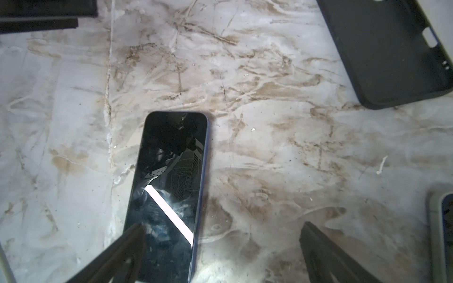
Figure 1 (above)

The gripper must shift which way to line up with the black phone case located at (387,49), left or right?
right

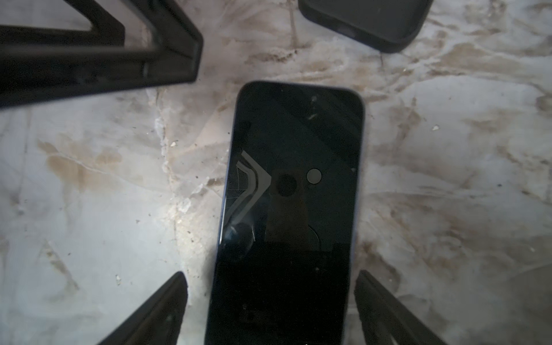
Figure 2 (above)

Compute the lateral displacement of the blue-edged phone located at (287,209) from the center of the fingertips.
0.01 meters to the right

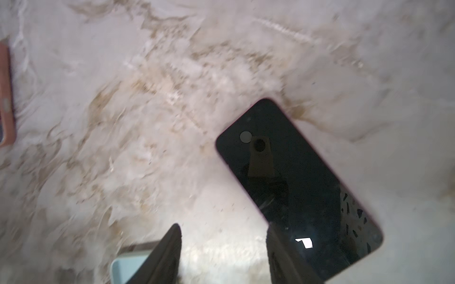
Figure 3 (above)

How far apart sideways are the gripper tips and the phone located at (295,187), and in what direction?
0.06 meters to the right

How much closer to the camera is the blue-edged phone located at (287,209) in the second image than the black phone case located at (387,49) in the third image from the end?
0.05 meters

